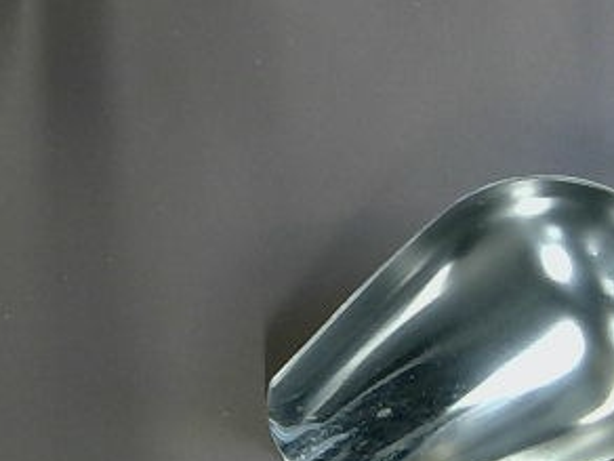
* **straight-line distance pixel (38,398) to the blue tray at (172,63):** not in frame
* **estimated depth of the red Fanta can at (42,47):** no red Fanta can in this image
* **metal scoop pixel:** (499,361)
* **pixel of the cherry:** not visible
